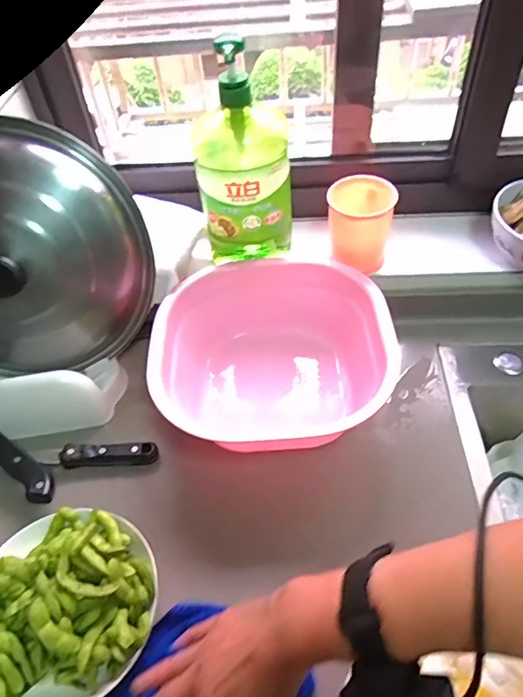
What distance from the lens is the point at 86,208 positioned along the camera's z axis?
1.808 ft

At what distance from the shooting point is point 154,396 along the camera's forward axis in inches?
20.35

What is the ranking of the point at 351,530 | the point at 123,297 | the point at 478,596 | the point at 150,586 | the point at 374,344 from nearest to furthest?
1. the point at 478,596
2. the point at 150,586
3. the point at 351,530
4. the point at 374,344
5. the point at 123,297

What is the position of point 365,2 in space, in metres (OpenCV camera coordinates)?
(0.121, -0.400, 0.577)

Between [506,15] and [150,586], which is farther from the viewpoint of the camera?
[506,15]

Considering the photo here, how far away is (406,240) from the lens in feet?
2.30

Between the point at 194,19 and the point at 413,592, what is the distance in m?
0.99

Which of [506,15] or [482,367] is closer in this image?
[506,15]

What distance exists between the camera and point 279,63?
1.14 metres

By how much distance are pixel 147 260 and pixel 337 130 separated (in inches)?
13.22

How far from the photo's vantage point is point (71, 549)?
0.45 metres

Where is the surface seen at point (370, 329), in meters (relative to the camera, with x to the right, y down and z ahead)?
(0.128, -0.023, 0.587)

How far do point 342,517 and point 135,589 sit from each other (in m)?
0.22

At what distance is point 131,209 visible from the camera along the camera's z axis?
0.57 m

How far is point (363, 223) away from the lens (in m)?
0.62

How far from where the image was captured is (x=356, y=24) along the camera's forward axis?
1.948 feet

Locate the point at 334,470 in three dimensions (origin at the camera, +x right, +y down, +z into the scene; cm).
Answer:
(7.9, 13.3, 54.1)

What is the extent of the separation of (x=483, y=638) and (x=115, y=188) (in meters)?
0.53

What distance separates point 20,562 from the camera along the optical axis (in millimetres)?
466

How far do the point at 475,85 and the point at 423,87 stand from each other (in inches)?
28.08

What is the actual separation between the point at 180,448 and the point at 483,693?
1.194ft

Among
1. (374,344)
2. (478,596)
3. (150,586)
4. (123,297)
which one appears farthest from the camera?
(123,297)

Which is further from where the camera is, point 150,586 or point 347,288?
point 347,288
